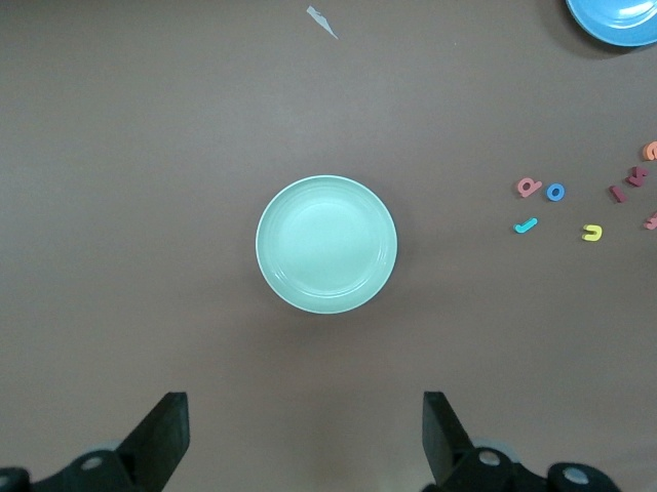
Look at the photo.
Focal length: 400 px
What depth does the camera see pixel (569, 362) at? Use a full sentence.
Pixel (569, 362) sits 62.2 centimeters from the camera.
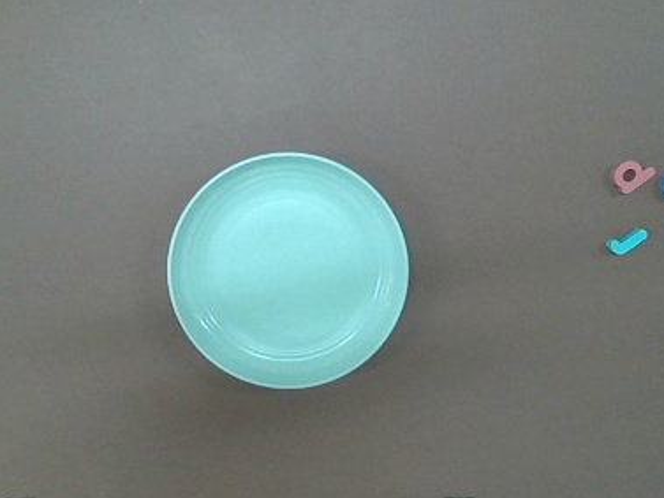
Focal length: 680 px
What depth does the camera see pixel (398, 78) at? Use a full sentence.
Pixel (398, 78) sits 57.0 centimeters from the camera.
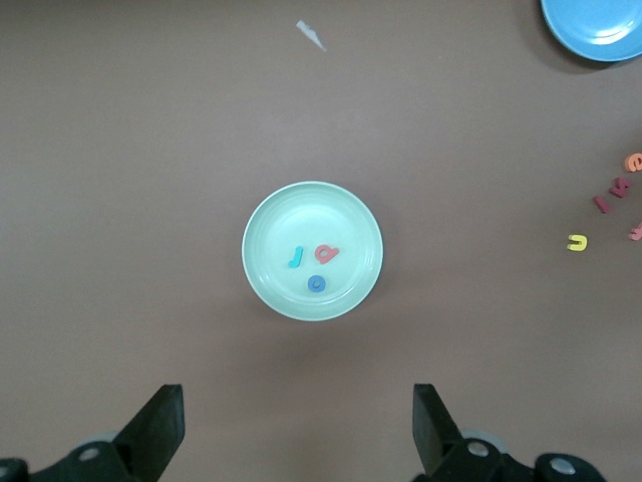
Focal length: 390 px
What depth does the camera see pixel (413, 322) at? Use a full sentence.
Pixel (413, 322) sits 58.6 centimeters from the camera.
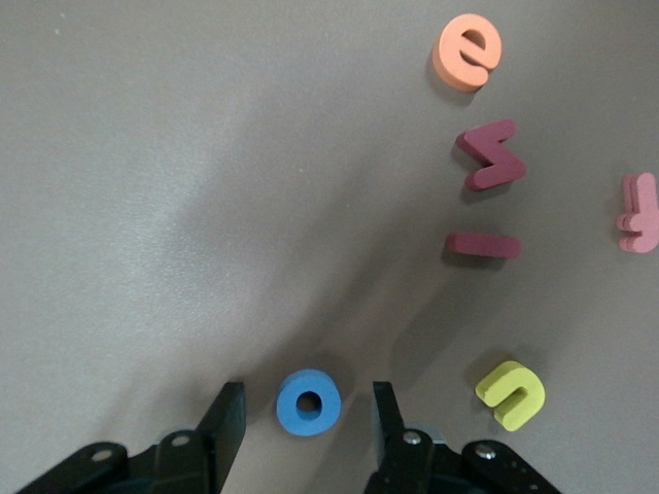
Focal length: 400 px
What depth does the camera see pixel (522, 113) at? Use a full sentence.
Pixel (522, 113) sits 16.6 centimeters from the camera.
